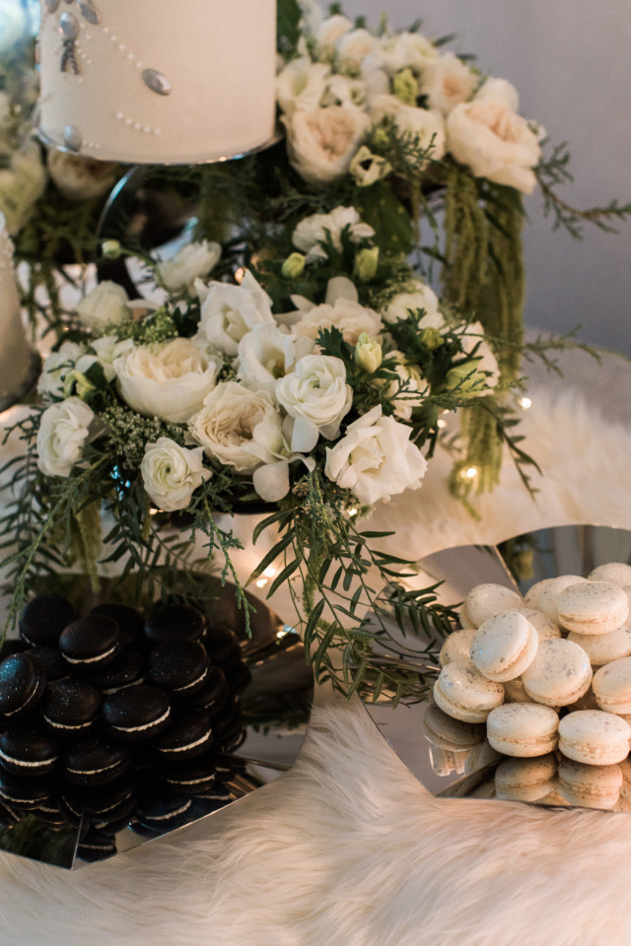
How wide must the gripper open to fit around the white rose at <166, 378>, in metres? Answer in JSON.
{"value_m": 0.068}

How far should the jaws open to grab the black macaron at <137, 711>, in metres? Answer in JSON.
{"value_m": 0.044}

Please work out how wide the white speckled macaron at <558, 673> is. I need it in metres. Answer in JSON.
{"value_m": 0.045}

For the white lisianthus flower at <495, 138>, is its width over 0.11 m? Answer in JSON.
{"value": false}

